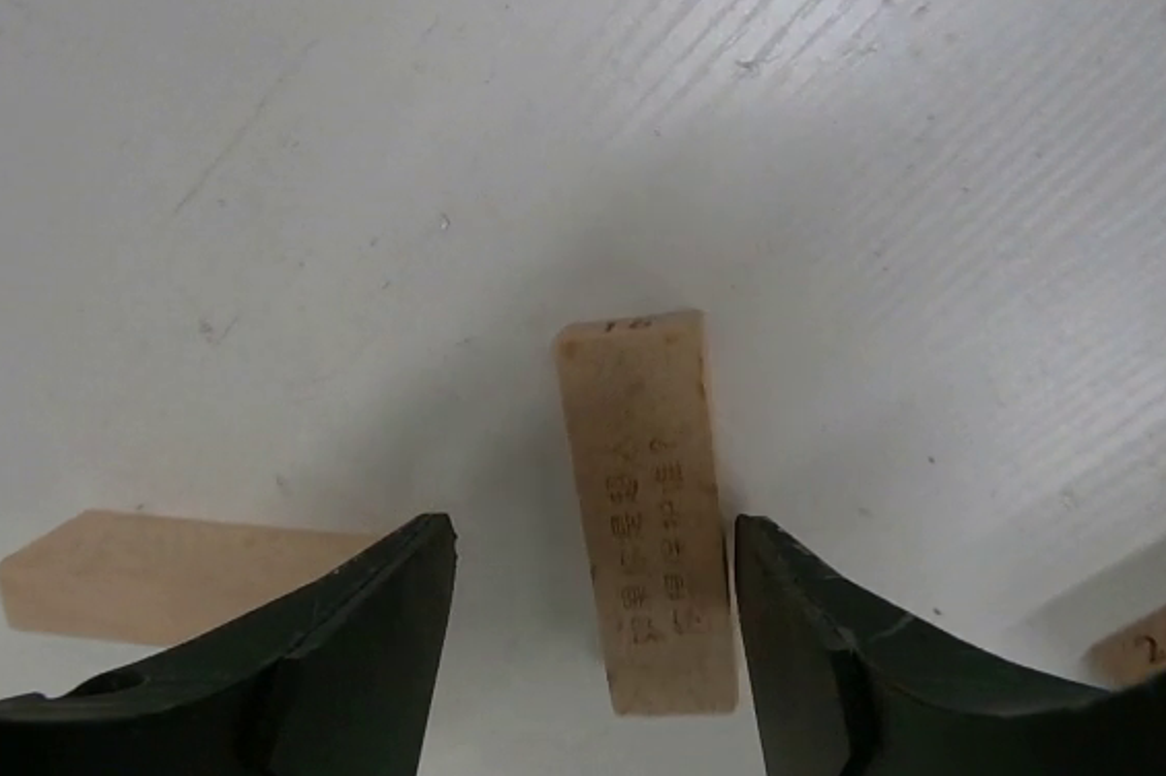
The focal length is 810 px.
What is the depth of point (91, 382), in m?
0.161
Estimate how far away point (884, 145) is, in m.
0.128
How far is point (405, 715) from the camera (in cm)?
12.0
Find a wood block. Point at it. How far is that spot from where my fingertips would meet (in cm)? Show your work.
Where the fingertips would meet: pixel (587, 533), depth ≈ 14.9 cm
Wood block: pixel (634, 380), depth ≈ 13.2 cm
Forward = object depth − fingertip depth = 13.2 − 14.9 = -1.7 cm
Right of the fingertips ≈ 0.8 cm
Down from the fingertips ≈ -2.7 cm
Distance = √(forward² + right² + down²) = √((-1.7)² + 0.8² + (-2.7)²) = 3.3 cm
